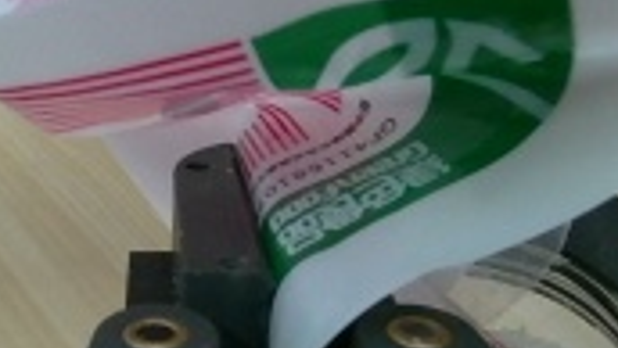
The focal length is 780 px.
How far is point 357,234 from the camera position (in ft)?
0.276

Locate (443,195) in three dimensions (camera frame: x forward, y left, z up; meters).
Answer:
(0.084, -0.013, -0.002)

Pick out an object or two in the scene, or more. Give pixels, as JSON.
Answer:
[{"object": "bag", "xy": [414, 123]}, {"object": "container", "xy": [576, 306]}]

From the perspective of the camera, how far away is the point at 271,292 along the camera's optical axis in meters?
0.083

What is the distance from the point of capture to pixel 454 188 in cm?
8.4

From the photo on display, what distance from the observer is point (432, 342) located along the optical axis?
7.4 cm

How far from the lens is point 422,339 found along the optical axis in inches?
2.92

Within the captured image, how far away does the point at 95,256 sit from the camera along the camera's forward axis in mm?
253

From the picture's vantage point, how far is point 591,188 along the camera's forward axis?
0.267 feet

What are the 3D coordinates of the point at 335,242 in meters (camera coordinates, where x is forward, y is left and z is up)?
(0.084, -0.002, -0.007)

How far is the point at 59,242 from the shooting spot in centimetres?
26.1
